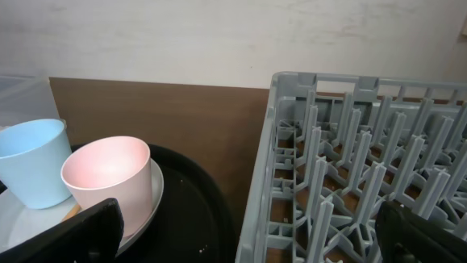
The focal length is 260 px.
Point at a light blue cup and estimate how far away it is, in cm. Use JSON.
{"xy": [24, 153], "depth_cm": 25.0}
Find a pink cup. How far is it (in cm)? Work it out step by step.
Position in the image: (106, 169)
Edge pixels: (77, 151), (151, 200)
Apparent size = √((151 − 77)² + (200 − 151)²) = 89 px
True size ≈ 8.6 cm
Distance from the camera = focal length × true size ÷ apparent size = 260 × 8.6 ÷ 89 = 25.1 cm
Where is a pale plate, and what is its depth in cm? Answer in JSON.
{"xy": [18, 222], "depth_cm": 28.6}
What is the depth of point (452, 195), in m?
0.30
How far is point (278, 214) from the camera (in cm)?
29.3
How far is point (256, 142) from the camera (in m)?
0.43
